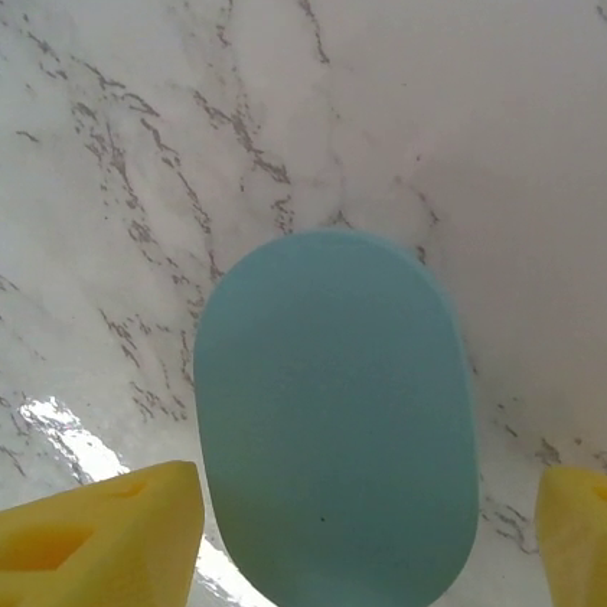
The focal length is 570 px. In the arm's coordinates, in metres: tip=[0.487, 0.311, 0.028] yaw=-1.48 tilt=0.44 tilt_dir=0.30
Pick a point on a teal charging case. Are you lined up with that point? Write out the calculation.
Teal charging case: at (335, 420)
Going straight down, the gripper lands at: (368, 488)
Offset right in the picture ≈ -0.004 m
Offset up in the picture ≈ 0.014 m
Picture right, in the arm's axes = (cos(yaw), sin(yaw)) = (cos(-1.48), sin(-1.48)) = (0.091, -0.996)
Picture up, in the arm's axes = (-sin(yaw), cos(yaw)) = (0.996, 0.091)
Move = offset right · picture right + offset up · picture up = -0.004 · (0.091, -0.996) + 0.014 · (0.996, 0.091) = (0.014, 0.005) m
Target = tip + move = (0.487, 0.311) + (0.014, 0.005) = (0.501, 0.316) m
Distance to move = √(0.014² + 0.005²) = 0.015 m
Lined up (within 0.02 m)? 0.015 < 0.02, so yes
